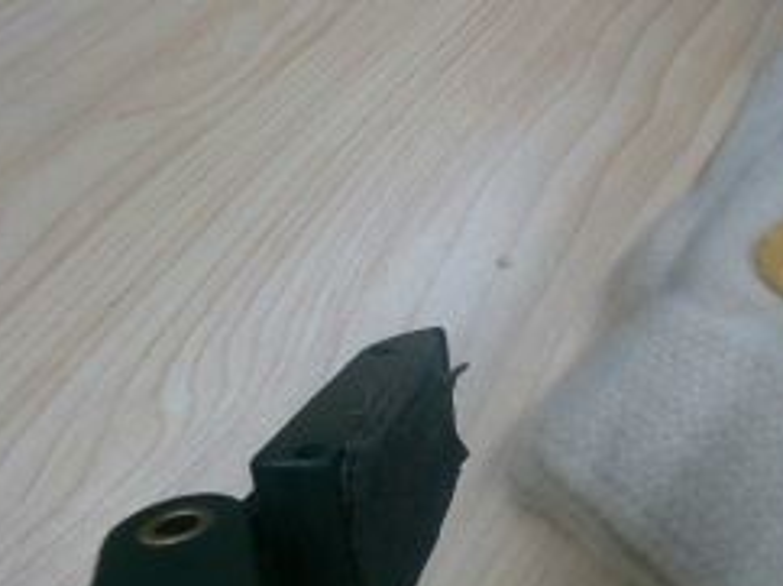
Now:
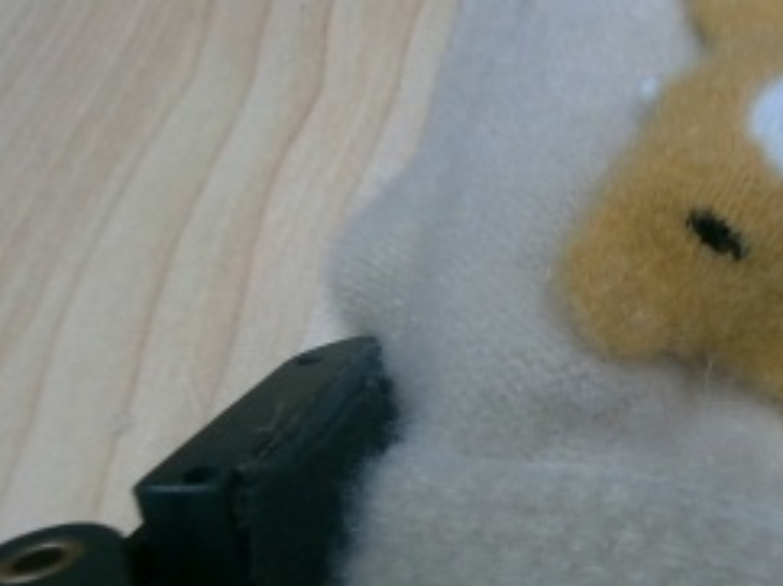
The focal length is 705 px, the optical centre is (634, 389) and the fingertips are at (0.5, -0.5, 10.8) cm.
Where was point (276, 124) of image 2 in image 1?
[619, 129]
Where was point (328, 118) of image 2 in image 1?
[649, 137]
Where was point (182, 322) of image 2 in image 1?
[547, 220]
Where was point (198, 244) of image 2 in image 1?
[564, 180]
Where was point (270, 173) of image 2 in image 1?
[610, 156]
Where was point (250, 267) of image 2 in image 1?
[589, 204]
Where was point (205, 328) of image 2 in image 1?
[560, 227]
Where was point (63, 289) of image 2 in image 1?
[482, 178]
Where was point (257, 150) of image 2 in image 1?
[605, 140]
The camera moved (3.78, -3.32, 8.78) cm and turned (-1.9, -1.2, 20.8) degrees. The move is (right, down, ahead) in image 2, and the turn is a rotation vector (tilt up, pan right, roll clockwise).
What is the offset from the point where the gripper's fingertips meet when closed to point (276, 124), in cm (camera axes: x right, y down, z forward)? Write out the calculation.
Same point in image 1: (619, 129)
Lens distortion: small
Corrected for the turn = (619, 129) rotated by (1.9, 1.2, -20.8) degrees = (537, 123)
Disparity in x = 537 - 276 = 261 px
Pixels from centre = 537 - 634 = -97 px
Depth = (focal length * move right - pixels from centre * move ahead) / disparity = (705 * 3.78 - (-97) * 8.78) / 261 = (2664.9 - (-851.66)) / 261 = 3516.56 / 261 = 13.5 cm
Right of the camera = (x - centre x) * depth / focal length = (276 - 634) * 13.5 / 705 = -6.9 cm
Down from the camera = (y - centre y) * depth / focal length = (124 - 389) * 13.5 / 705 = -5.1 cm
Offset = (right, down, depth) - fingertips = (-6.9, -5.1, 13.5) - (0.5, -0.5, 10.8) = (-7.4, -4.6, 2.7) cm
Between the fingers? no
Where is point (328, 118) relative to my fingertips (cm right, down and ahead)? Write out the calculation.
Same point in image 1: (649, 137)
Lens distortion: small
Corrected for the turn = (649, 137) rotated by (1.9, 1.2, -20.8) degrees = (568, 120)
Disparity in x = 568 - 328 = 240 px
Pixels from centre = 568 - 634 = -66 px
Depth = (focal length * move right - pixels from centre * move ahead) / disparity = (705 * 3.78 - (-66) * 8.78) / 240 = (2664.9 - (-579.48)) / 240 = 3244.38 / 240 = 13.5 cm
Right of the camera = (x - centre x) * depth / focal length = (328 - 634) * 13.5 / 705 = -5.9 cm
Down from the camera = (y - centre y) * depth / focal length = (118 - 389) * 13.5 / 705 = -5.2 cm
Offset = (right, down, depth) - fingertips = (-5.9, -5.2, 13.5) - (0.5, -0.5, 10.8) = (-6.4, -4.7, 2.7) cm
Between the fingers? no
